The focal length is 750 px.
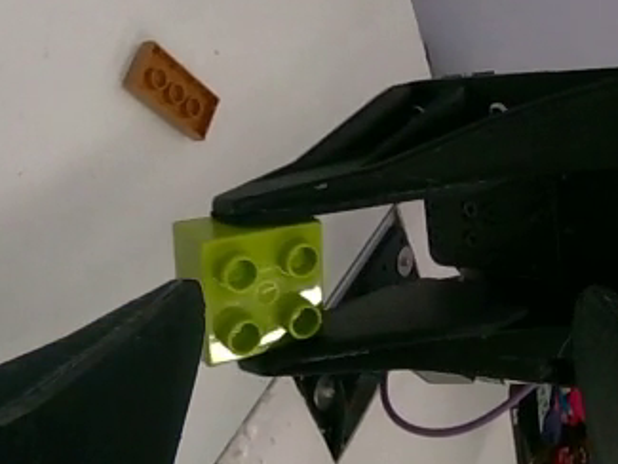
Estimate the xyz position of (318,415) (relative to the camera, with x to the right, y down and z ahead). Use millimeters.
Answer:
(9, 152, 626)

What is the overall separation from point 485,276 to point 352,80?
435 mm

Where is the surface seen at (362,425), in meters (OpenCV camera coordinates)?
(0.050, 0.178, 0.689)

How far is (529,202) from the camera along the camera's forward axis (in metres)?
0.207

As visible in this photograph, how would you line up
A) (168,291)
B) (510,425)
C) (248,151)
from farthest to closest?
(510,425), (248,151), (168,291)

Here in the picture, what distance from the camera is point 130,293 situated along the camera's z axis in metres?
0.455

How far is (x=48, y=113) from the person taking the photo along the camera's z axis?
15.81 inches

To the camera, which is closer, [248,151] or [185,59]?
[185,59]

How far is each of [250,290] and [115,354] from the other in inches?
2.57

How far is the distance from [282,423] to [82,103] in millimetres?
294

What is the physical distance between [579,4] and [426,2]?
15.9 cm

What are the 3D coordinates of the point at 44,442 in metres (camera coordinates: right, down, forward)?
(-0.030, 0.024, 0.092)

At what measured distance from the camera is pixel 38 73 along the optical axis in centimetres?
39.6

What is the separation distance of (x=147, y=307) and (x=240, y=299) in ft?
0.157

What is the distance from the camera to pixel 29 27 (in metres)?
0.389

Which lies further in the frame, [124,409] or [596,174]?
[596,174]

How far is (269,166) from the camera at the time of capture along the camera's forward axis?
550 mm

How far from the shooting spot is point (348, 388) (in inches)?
26.13

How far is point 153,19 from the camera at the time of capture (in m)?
0.453

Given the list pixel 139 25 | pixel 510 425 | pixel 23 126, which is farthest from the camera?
pixel 510 425

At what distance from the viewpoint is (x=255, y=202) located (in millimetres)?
179

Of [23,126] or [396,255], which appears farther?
[396,255]

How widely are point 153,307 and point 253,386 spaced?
0.439 m
